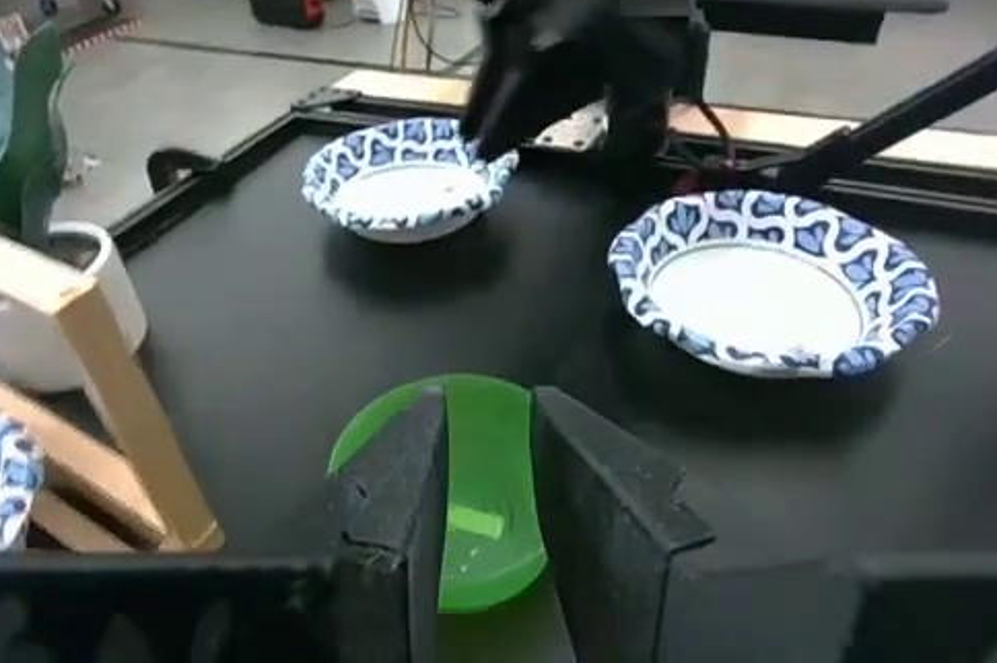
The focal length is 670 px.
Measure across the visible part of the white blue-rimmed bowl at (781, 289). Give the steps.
True span ≈ 18.1 cm
Opposite edges: (616, 278), (935, 288)
Span in pixels = √((935 − 616)² + (288 − 278)²) = 319 px
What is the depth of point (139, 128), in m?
3.232
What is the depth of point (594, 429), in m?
0.088
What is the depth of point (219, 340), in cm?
47.4
